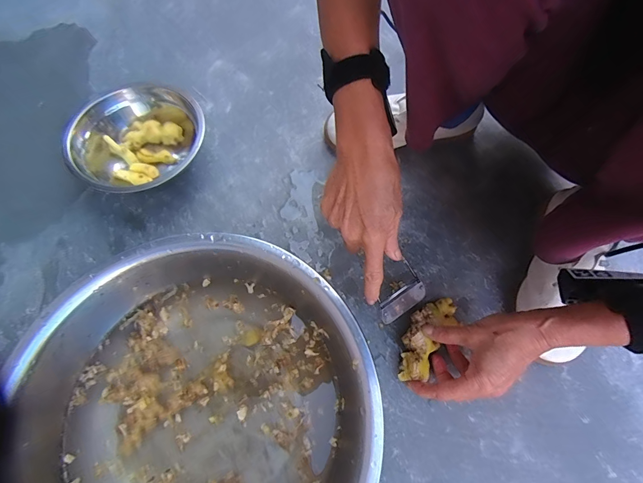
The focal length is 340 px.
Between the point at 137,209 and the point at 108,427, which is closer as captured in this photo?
the point at 108,427

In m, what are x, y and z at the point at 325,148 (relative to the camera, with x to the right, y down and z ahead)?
(0.006, -0.138, 0.498)

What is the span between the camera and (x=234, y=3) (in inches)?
24.29

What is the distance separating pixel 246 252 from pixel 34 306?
28.1 cm

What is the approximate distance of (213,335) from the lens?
0.386 m

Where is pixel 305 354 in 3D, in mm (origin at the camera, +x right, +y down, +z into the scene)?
(-17, 120, 358)

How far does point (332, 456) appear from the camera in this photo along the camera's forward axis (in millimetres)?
323

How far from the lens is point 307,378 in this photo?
13.72 inches

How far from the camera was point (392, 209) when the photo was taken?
30.8 cm

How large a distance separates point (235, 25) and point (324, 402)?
24.32 inches

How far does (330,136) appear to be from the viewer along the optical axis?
0.480 metres

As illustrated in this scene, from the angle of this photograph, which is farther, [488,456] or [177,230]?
[177,230]

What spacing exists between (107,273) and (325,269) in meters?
0.236

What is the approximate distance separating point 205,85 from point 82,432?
48.5cm

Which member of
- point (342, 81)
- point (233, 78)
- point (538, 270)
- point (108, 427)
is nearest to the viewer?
point (342, 81)

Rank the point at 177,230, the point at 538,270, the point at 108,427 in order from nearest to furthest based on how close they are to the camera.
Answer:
1. the point at 108,427
2. the point at 538,270
3. the point at 177,230

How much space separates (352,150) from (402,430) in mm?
298

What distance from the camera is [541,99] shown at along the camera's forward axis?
33.3cm

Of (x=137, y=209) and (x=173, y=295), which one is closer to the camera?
(x=173, y=295)

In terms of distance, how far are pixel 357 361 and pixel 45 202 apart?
0.473 m

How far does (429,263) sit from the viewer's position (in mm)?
435

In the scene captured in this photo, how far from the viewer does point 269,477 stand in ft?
1.093

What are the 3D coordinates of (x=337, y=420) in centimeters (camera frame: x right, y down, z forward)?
(1.6, 17.8, 33.5)
